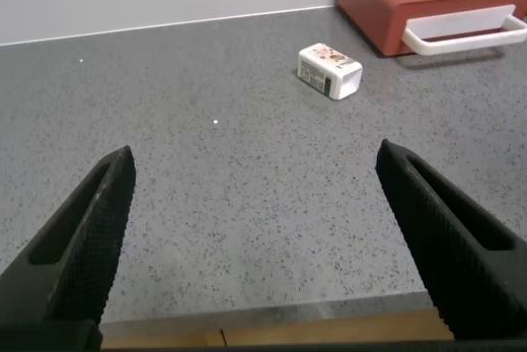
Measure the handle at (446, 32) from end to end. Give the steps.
Physical size ≈ 15.6 cm
Edges: (402, 39), (524, 22)
Size in the image = √((524 − 402)² + (39 − 22)²) = 123 px
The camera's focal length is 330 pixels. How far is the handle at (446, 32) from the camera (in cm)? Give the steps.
Depth = focal length × physical size ÷ size in the image = 330 × 15.6 ÷ 123 = 41.9 cm
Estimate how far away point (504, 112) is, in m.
0.38
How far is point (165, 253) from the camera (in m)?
0.29
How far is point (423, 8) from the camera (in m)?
0.43
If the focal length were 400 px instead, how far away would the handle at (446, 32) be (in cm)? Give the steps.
Depth = focal length × physical size ÷ size in the image = 400 × 15.6 ÷ 123 = 50.7 cm
